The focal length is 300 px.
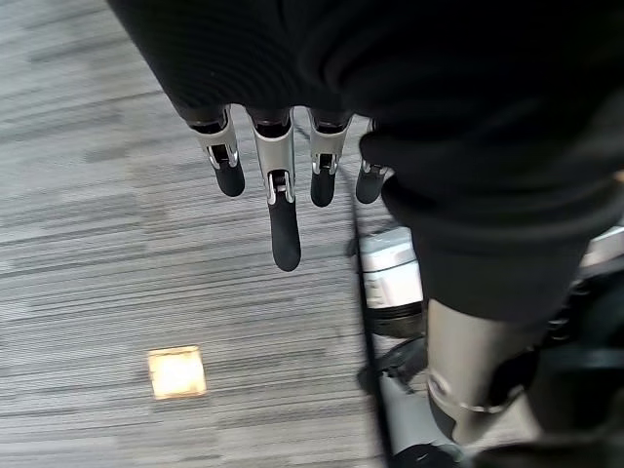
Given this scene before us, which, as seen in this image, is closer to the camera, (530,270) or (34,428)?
(530,270)

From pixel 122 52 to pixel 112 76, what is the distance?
51 millimetres

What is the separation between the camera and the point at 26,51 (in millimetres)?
602

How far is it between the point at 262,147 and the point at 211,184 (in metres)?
0.52

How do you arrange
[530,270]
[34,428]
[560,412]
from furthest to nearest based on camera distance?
1. [34,428]
2. [560,412]
3. [530,270]

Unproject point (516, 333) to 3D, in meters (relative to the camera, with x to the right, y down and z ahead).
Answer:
(0.051, 0.021, 0.079)

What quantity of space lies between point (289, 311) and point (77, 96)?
601mm

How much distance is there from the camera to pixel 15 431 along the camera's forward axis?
67.6cm

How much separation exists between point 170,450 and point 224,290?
1.231 ft

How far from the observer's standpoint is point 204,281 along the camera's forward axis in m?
0.63

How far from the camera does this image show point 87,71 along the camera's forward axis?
0.60 m

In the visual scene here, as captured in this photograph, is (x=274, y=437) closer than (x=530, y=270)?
No

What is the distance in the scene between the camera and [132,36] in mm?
67

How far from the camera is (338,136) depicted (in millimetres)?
149

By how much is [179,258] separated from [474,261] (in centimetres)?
64.2

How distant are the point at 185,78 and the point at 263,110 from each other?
27 mm

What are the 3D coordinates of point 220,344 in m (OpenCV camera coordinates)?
(-0.205, 0.195, 0.640)

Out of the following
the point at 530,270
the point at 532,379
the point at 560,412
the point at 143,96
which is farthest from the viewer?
the point at 143,96

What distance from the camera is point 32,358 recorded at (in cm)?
65.8

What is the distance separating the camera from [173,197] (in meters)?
0.61

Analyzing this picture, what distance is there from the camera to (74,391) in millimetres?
661

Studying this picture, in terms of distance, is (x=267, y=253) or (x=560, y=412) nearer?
(x=560, y=412)

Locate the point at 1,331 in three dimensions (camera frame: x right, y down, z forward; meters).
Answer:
(-0.689, 0.175, 0.656)
